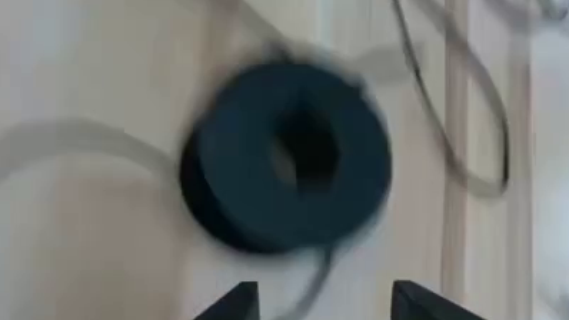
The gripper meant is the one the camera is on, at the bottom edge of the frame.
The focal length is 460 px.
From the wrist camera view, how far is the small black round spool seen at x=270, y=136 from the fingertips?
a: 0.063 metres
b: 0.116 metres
a: 0.063 metres
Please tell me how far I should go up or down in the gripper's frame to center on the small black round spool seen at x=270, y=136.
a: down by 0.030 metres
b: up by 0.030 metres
b: up by 0.030 metres
